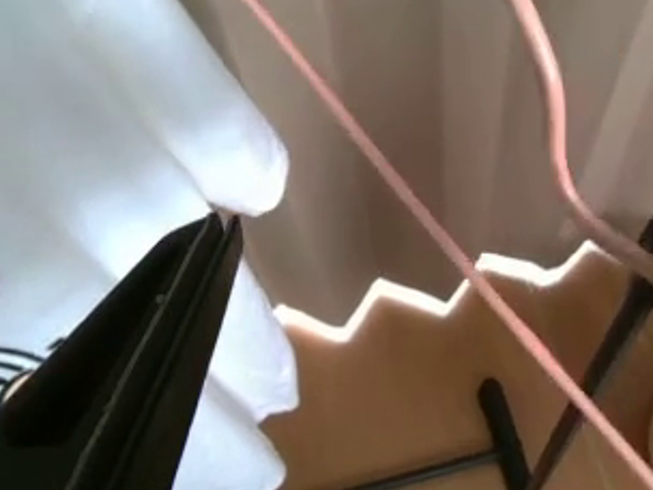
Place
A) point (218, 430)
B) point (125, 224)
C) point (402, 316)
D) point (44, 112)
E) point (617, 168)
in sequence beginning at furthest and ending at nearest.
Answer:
point (402, 316) > point (617, 168) > point (218, 430) > point (125, 224) > point (44, 112)

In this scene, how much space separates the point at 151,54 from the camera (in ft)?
1.337

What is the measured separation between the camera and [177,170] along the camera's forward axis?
0.479 meters

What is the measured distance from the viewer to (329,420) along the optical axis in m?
1.158

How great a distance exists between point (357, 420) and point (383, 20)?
0.668 m

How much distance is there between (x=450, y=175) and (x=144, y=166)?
593 millimetres

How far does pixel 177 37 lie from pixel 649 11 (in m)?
0.571

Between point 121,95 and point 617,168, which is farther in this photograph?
point 617,168

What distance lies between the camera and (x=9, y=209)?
38.3 centimetres

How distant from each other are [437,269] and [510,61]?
0.450 metres

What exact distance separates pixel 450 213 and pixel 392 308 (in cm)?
25.7

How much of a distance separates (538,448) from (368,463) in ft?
0.899

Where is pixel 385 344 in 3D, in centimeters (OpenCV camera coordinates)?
(10.4, 17.2, 121.6)

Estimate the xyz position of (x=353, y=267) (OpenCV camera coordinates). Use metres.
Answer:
(0.044, 0.035, 1.097)

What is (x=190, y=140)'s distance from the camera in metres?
0.459

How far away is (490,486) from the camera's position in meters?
1.074

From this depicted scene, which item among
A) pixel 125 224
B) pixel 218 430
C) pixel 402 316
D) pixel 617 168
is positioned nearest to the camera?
pixel 125 224

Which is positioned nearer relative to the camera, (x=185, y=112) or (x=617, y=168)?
(x=185, y=112)

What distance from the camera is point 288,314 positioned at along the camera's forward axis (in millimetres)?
1198

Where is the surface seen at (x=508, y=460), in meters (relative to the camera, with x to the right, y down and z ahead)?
(0.284, 0.340, 1.071)

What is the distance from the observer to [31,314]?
0.421 meters

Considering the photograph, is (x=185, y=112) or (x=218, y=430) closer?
(x=185, y=112)

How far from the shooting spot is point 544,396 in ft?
3.735
